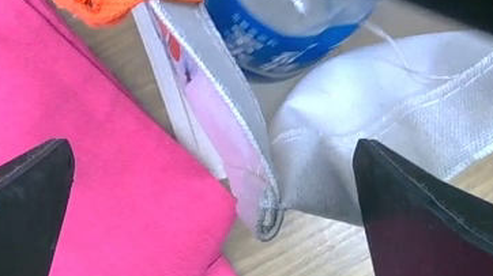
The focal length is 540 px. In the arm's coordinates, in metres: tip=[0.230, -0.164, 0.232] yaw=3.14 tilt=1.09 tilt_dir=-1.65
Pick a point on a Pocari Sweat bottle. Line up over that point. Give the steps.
Pocari Sweat bottle: at (279, 23)
Spot straight below the gripper: (182, 177)
Error right in the image: about 0.024 m
Error up in the image: about 0.043 m
Image right, in the arm's axes = (cos(yaw), sin(yaw)) = (cos(3.14), sin(3.14)) = (-1.000, 0.002)
Image up, in the arm's axes = (-sin(yaw), cos(yaw)) = (-0.002, -1.000)
Move = error right * image right + error up * image up = 0.024 * (-1.000, 0.002) + 0.043 * (-0.002, -1.000) = (-0.024, -0.043) m
Target = tip + move = (0.230, -0.164) + (-0.024, -0.043) = (0.206, -0.207) m
Distance to move = sqrt((-0.024)^2 + (-0.043)^2) = 0.049 m
Already lined up (within 0.02 m)? 0.049 >= 0.02, so no
